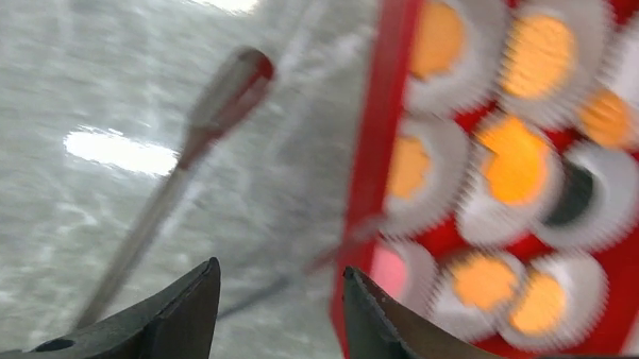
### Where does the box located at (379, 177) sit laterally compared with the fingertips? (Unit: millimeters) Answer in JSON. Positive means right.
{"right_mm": 49}

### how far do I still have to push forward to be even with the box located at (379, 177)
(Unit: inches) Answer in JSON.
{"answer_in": 3.2}

